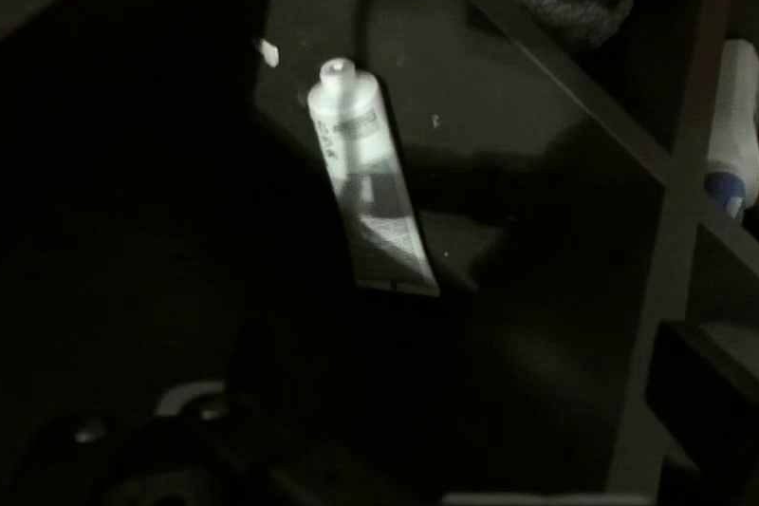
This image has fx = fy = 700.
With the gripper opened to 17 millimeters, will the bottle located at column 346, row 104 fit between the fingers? No.
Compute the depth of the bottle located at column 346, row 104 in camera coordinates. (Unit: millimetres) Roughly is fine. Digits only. 298
